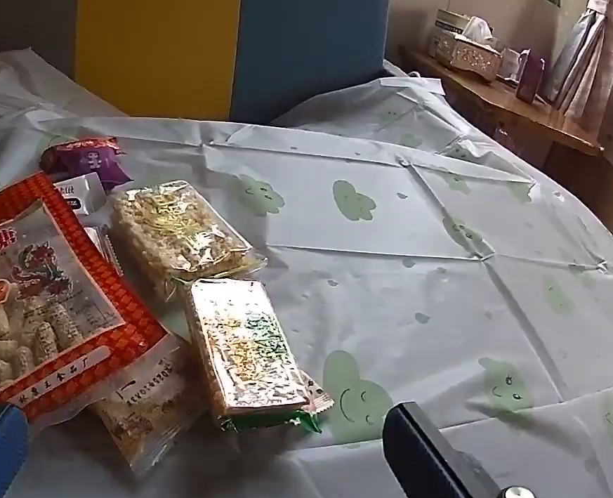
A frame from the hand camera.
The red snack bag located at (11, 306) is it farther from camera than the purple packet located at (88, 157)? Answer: No.
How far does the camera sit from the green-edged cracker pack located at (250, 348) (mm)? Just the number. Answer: 210
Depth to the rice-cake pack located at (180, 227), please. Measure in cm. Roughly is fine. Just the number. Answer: 30
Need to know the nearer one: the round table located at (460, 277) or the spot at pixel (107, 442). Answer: spot at pixel (107, 442)
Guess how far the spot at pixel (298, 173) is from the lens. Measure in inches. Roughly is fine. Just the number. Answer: 17
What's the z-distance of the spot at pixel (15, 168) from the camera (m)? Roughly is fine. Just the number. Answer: 0.33
